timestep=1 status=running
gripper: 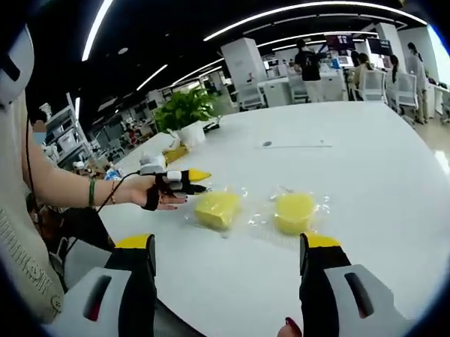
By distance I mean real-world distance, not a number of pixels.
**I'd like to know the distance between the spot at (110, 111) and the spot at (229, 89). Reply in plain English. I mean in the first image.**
It comes to 4740mm.

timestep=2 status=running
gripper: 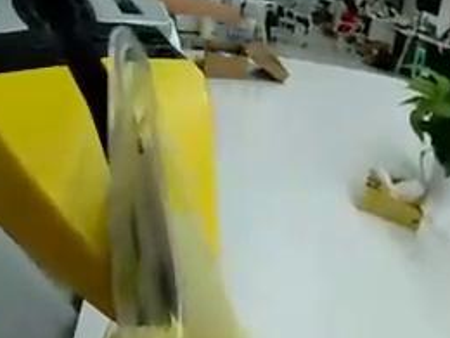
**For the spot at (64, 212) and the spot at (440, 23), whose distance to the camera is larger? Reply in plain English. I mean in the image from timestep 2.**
The more distant is the spot at (440, 23).

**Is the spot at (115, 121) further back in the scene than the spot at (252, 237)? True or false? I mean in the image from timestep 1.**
true

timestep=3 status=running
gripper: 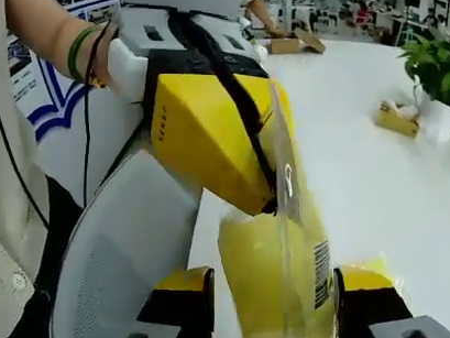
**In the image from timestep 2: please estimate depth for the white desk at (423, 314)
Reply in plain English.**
Depth: 468mm.

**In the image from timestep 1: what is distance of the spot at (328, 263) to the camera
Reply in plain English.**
Looks like 61mm.

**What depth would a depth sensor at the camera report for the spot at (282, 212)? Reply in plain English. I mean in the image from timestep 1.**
That's 271mm.

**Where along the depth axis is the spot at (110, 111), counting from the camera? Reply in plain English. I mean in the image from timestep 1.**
About 4686mm.

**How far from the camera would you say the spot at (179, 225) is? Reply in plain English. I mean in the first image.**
It's roughly 390mm from the lens.

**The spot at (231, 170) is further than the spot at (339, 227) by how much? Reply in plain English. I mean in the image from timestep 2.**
130mm, approximately.

